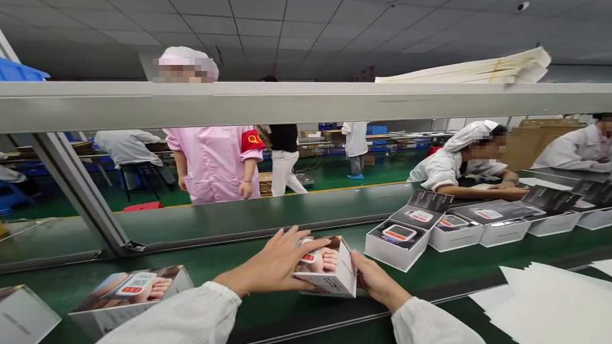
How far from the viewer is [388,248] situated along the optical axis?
0.485 meters

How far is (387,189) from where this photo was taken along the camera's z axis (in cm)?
124.8

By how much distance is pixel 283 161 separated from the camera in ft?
6.789

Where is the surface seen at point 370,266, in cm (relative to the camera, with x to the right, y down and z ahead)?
(12.2, 23.7, 37.5)

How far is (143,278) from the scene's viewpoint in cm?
37.4

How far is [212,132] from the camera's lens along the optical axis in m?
1.115

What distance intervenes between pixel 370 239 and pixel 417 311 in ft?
0.744

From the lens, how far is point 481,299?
1.258ft

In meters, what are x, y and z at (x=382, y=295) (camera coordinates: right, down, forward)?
(0.137, 0.292, 0.350)

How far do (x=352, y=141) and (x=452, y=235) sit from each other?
277.7cm

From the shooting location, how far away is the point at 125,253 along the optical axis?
63.5 centimetres

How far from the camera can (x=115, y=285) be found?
364 millimetres

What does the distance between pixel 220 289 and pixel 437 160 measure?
1164 millimetres

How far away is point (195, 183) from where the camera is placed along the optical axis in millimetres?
1248

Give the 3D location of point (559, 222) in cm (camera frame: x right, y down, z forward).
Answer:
(78.2, 20.7, 58.7)
